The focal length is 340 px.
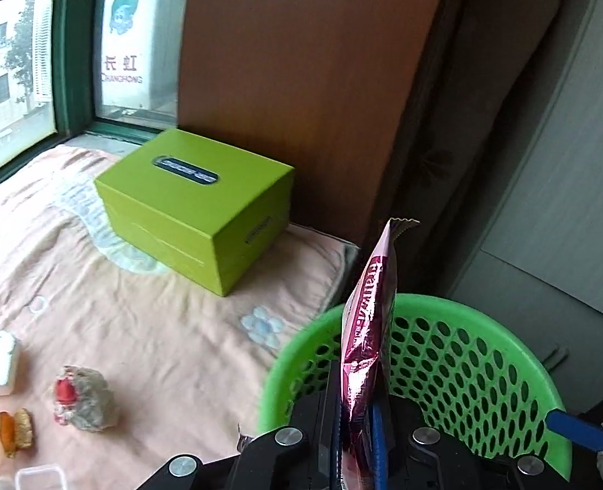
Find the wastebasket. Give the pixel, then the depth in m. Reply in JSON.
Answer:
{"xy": [518, 352], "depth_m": 0.273}

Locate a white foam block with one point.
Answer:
(3,363)

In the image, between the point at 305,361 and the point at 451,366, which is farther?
the point at 451,366

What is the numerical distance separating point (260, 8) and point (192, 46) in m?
0.107

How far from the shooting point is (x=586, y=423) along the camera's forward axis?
0.493 feet

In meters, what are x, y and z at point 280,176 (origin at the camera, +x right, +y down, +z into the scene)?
(-0.024, -0.073, 0.361)

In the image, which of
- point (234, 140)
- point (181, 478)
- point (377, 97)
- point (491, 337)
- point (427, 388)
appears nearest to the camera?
point (181, 478)

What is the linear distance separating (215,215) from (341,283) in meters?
0.163

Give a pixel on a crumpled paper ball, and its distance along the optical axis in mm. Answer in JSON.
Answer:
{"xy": [86, 399], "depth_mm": 204}

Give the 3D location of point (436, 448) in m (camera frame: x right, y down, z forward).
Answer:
(0.031, 0.047, 0.065)

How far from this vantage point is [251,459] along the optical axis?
6.5 centimetres

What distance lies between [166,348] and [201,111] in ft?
0.980

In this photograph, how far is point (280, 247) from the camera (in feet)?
1.350

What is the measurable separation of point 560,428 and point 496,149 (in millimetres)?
566

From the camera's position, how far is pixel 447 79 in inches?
21.16

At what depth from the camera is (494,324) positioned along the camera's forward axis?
0.976ft

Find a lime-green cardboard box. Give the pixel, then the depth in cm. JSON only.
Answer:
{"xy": [197, 202], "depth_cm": 32.2}

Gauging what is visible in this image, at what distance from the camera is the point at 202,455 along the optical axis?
0.221 meters

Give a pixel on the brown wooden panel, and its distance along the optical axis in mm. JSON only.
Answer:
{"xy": [308, 48], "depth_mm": 324}

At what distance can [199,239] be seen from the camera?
0.299 metres

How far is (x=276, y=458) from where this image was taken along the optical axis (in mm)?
66

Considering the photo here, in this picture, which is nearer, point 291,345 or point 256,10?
point 291,345

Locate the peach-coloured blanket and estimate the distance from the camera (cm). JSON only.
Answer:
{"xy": [130, 308], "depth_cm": 32.4}
